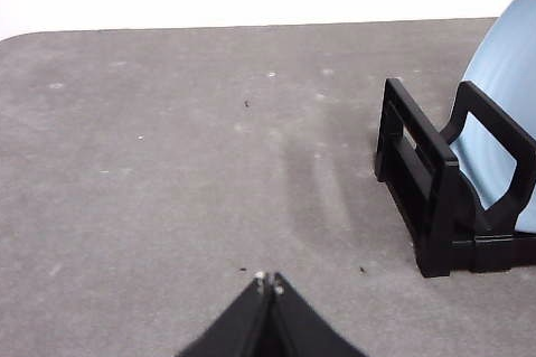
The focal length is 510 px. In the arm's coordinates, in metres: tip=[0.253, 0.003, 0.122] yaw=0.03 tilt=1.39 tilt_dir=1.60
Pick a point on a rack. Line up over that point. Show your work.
Rack: at (441, 198)
Where the gripper would land: below the picture
Error right in the picture ≈ 0.094 m
Error up in the picture ≈ 0.134 m
Picture right, in the arm's axes = (cos(yaw), sin(yaw)) = (cos(0.03), sin(0.03)) = (1.000, 0.030)
Picture up, in the arm's axes = (-sin(yaw), cos(yaw)) = (-0.030, 1.000)
Move = error right · picture right + error up · picture up = 0.094 · (1.000, 0.030) + 0.134 · (-0.030, 1.000) = (0.090, 0.137) m
New position = tip + move = (0.253, 0.003) + (0.090, 0.137) = (0.343, 0.140) m
Distance to move = √(0.090² + 0.137²) = 0.164 m
Lined up to begin with (within 0.02 m)? 0.164 ≥ 0.02, so no
